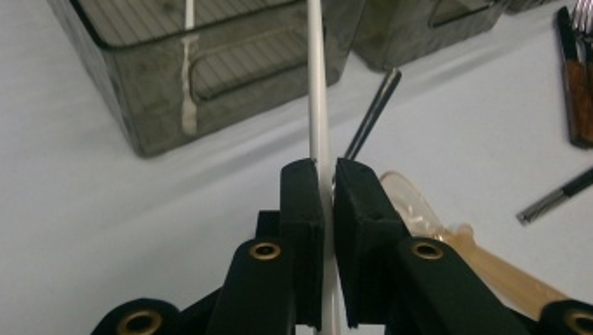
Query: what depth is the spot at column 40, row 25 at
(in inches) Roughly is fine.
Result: 10 inches
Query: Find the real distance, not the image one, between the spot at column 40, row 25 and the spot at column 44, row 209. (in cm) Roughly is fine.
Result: 15 centimeters
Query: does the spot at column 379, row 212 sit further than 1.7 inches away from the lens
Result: yes
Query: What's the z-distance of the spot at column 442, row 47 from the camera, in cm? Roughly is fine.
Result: 31 centimeters
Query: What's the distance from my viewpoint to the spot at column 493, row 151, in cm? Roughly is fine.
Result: 26 centimeters
